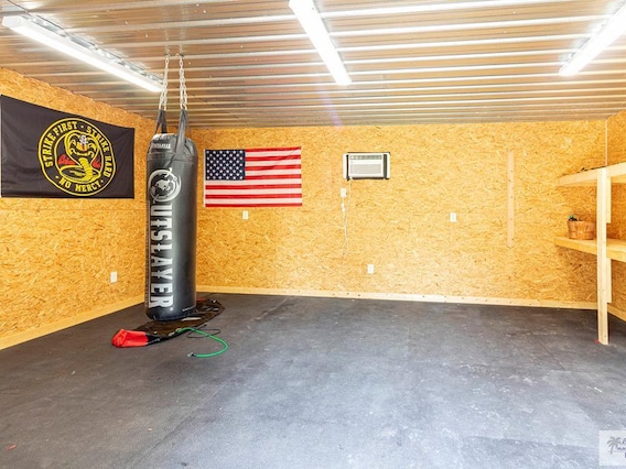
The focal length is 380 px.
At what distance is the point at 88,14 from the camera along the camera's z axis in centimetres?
292

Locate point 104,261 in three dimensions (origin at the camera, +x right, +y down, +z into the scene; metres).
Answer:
(-2.91, 0.38, 5.42)

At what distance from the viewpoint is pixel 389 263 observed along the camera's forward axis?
20.4 ft

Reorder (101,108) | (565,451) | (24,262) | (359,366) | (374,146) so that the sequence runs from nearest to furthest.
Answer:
(565,451) → (359,366) → (24,262) → (101,108) → (374,146)

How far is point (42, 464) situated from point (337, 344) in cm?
264

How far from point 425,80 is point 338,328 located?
305cm

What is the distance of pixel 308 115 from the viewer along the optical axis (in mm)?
5680

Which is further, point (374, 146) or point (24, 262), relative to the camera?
point (374, 146)

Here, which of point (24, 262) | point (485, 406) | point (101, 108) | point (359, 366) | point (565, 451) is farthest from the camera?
point (101, 108)

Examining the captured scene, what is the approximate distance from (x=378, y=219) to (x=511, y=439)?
167 inches

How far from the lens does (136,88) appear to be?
4664 millimetres

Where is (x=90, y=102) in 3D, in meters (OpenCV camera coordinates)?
(-2.93, -1.74, 5.13)

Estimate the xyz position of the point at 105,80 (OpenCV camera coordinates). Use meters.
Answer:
(-2.35, -1.74, 4.39)

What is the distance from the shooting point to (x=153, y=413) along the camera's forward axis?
271 centimetres

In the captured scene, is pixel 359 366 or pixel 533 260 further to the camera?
pixel 533 260

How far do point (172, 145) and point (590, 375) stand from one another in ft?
13.9

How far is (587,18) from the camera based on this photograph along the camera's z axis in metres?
2.74

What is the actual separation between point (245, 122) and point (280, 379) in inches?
172

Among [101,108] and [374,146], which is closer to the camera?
[101,108]

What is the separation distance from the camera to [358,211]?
6.32m

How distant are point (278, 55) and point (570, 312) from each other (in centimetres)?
524

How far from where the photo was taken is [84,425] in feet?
8.42

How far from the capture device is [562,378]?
3.16 meters
